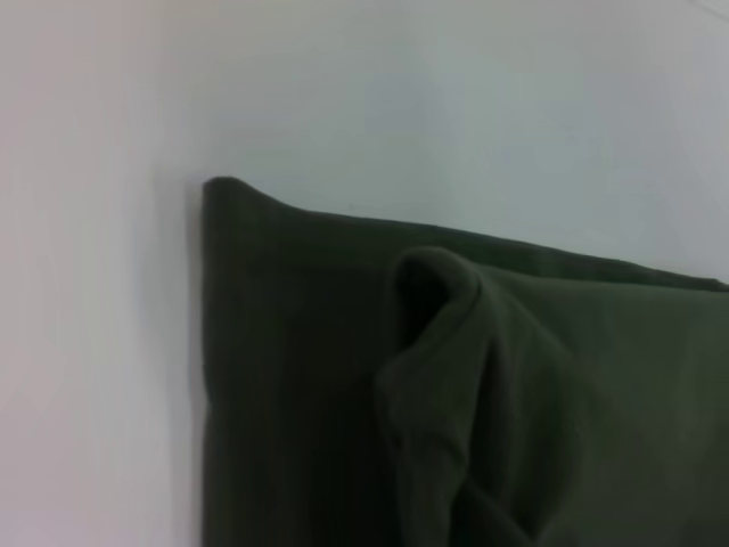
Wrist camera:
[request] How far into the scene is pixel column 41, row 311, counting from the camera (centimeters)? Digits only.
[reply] 16.9
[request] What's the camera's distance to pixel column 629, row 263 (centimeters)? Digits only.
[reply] 31.1
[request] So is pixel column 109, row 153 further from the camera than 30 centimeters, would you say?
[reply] no
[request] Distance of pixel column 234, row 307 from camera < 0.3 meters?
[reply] yes
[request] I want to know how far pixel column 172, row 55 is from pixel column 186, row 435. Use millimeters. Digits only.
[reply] 116
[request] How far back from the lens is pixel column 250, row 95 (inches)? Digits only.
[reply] 8.9
